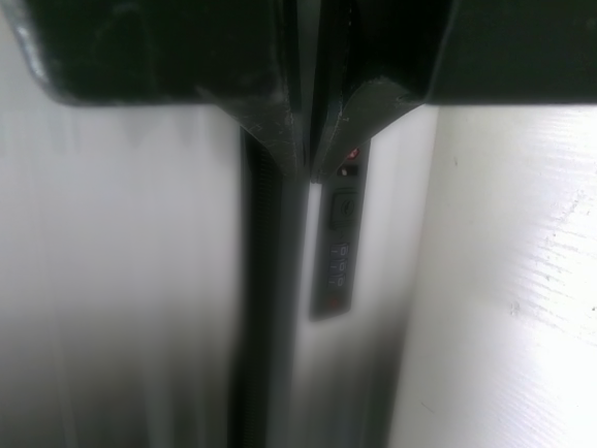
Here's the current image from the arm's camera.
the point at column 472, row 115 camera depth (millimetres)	210
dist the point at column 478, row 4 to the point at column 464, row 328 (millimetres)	220
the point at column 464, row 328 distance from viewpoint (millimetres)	223
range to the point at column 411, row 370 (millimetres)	254
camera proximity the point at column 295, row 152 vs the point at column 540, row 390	point at column 295, row 152
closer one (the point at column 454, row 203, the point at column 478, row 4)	point at column 478, row 4
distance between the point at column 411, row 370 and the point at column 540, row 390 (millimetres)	76
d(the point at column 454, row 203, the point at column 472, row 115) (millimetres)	47
